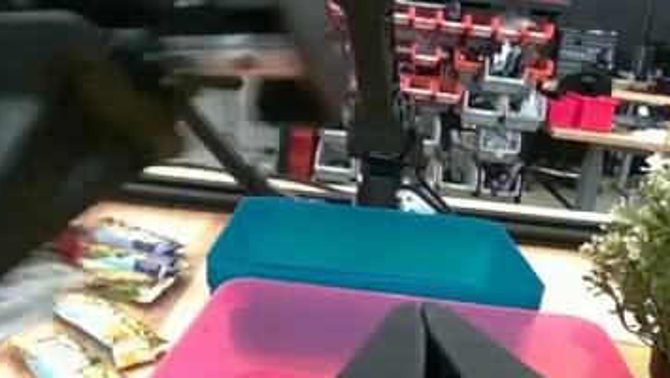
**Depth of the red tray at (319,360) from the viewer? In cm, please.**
44.1

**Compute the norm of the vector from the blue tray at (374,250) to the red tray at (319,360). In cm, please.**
19.5

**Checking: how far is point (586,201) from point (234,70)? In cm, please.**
281.4

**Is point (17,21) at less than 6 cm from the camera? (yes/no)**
no

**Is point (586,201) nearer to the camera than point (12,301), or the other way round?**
point (12,301)

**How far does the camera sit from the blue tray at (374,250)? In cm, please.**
61.9

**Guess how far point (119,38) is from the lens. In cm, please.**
15.9

